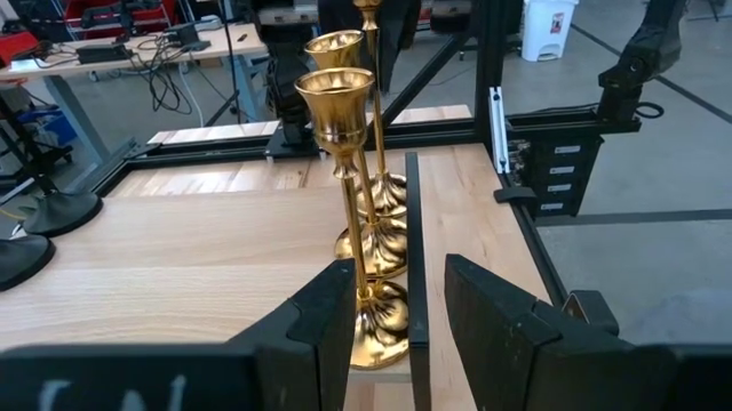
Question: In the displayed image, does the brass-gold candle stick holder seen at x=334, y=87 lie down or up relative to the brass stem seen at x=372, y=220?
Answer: up

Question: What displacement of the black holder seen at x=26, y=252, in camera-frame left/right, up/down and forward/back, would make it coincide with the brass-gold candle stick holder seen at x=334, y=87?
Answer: right 11.2 in, then up 3.5 in, then back 6.7 in

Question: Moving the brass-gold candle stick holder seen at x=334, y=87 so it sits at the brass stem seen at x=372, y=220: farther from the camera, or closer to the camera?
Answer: farther

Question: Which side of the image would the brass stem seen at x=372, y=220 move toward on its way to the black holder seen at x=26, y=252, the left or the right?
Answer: left

